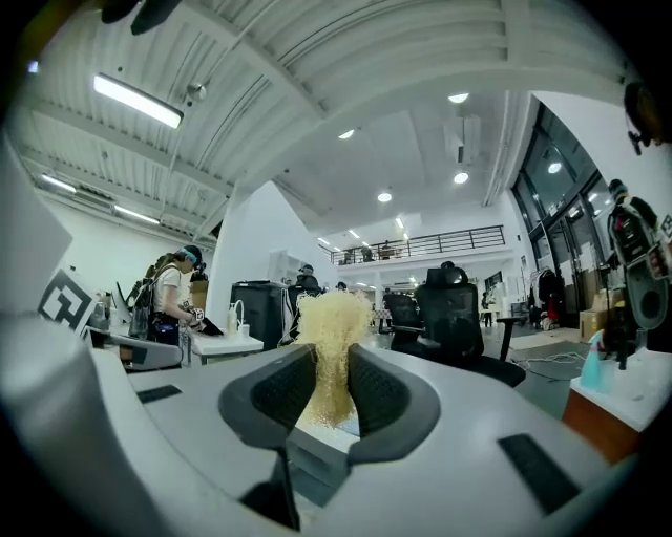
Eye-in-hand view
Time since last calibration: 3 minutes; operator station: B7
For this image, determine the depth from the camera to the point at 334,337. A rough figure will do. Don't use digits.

Ten centimetres

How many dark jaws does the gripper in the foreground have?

The gripper has two dark jaws.

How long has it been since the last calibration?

3 minutes

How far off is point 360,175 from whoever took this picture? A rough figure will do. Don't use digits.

Five hundred thirty-eight centimetres

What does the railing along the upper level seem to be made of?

It seems to be made of dark metal.

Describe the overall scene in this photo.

A wide-angle view shows a bright, white-walled workspace with a high ceiling, desks, black office chairs and a railed upper level. In the foreground, a gripper with dark jaws holds a pale yellow, frizzy bundle. A person wearing a cap and a backpack stands at a table on the left.

